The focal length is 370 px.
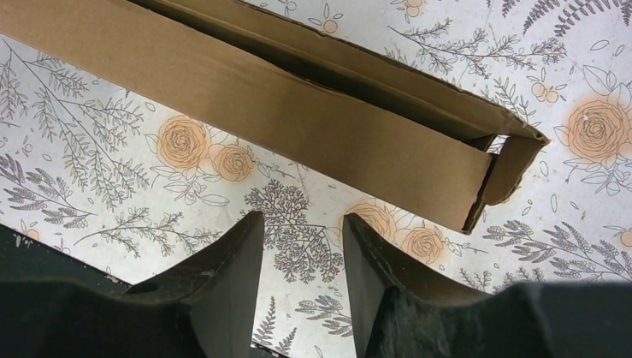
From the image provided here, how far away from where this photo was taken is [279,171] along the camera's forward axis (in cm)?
26.6

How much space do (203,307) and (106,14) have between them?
12.2 cm

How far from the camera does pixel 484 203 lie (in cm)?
13.1

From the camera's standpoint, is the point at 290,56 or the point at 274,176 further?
the point at 274,176

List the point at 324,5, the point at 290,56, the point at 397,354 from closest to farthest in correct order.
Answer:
the point at 397,354
the point at 290,56
the point at 324,5

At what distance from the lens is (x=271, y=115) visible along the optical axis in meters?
0.131

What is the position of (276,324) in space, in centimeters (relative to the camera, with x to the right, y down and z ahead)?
(-2.9, 10.6, 26.9)

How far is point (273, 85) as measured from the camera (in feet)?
0.425

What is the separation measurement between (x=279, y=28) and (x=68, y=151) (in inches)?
9.16

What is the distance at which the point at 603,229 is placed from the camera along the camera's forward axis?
25.9cm

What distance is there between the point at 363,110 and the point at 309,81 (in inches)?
0.84

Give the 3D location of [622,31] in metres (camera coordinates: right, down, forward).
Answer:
(0.207, -0.100, 0.254)

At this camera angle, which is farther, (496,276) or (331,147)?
(496,276)

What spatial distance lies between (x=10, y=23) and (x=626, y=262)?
370 millimetres

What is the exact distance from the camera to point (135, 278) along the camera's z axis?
272mm

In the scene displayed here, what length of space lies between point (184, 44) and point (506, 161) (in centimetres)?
11.9

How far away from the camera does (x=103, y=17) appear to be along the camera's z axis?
0.434 feet

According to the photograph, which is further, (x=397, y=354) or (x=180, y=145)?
(x=180, y=145)

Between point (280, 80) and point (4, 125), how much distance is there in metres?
0.267

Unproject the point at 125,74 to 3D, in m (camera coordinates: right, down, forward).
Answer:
(-0.071, -0.039, 0.134)

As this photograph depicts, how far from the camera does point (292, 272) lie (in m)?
0.267

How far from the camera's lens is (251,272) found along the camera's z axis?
0.115m

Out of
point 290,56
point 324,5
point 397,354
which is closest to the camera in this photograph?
point 397,354
